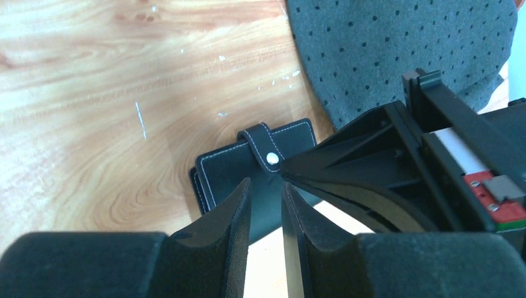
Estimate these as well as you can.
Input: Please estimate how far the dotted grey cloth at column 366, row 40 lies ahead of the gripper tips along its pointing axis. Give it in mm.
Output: 158 mm from the fingertips.
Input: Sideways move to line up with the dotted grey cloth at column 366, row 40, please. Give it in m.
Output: 0.089 m to the right, approximately.
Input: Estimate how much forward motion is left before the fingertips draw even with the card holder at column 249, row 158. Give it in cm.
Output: The card holder at column 249, row 158 is 3.6 cm ahead.
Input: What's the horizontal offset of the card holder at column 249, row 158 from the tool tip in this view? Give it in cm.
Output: Something like 1.3 cm to the left.
